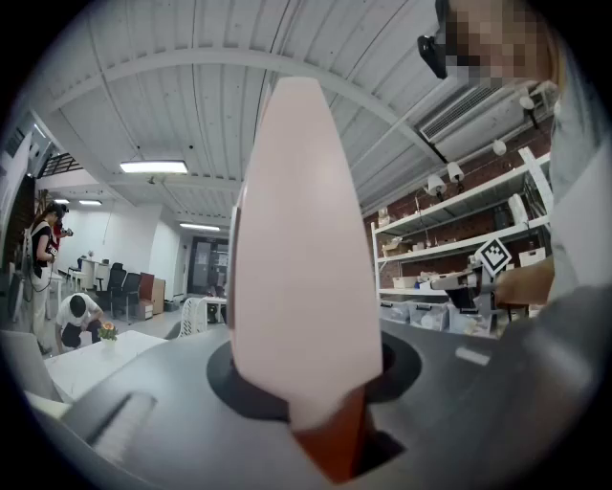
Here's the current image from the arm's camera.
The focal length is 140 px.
Pixel (388, 217) has a depth from the camera of 1.80 metres.
Depth-wise, of pixel (356, 182) and pixel (195, 241), the nearer is pixel (356, 182).
The range from the camera to pixel (380, 144) is 1.65 metres.
The camera sees pixel (210, 227) at a depth of 3.53 metres.
